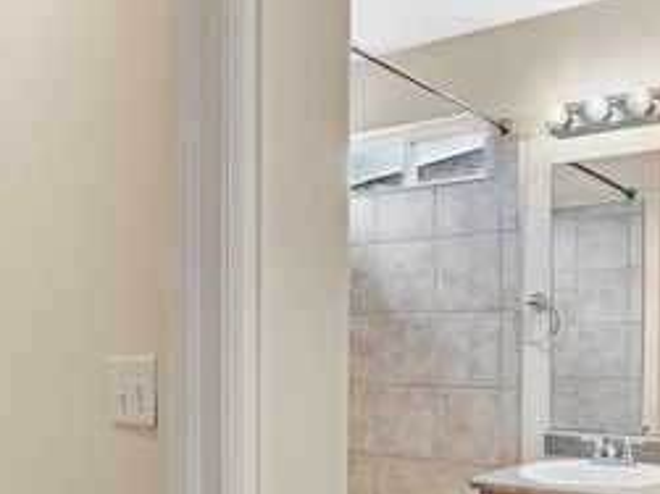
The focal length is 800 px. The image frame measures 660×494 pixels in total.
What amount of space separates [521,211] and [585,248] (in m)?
0.29

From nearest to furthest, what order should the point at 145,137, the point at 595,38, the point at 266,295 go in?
the point at 266,295, the point at 145,137, the point at 595,38

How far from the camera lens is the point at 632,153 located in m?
2.86

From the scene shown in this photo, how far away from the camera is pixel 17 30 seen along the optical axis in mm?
1671

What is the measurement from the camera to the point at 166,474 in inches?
47.3

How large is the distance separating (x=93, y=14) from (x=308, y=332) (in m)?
0.70

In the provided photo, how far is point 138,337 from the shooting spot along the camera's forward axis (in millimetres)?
1324

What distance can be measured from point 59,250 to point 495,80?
2.17 m

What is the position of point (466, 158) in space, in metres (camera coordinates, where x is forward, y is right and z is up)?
(3.28, 0.57, 0.35)

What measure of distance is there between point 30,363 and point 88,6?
2.11 feet

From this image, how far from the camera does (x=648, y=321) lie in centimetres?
278

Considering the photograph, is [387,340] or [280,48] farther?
[387,340]

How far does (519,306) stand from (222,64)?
7.03ft

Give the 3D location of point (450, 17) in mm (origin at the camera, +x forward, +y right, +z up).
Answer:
(3194, 489, 882)

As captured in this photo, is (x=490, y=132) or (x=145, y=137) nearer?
(x=145, y=137)

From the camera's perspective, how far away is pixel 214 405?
1098 millimetres

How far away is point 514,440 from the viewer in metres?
2.99

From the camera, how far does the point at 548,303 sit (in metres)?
3.00

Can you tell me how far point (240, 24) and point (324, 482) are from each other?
0.67 metres

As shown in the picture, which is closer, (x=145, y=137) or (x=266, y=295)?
(x=266, y=295)

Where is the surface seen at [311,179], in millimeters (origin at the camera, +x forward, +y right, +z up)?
(1239, -20, 96)

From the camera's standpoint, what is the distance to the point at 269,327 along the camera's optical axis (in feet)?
3.74

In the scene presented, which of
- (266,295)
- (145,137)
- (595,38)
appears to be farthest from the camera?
(595,38)
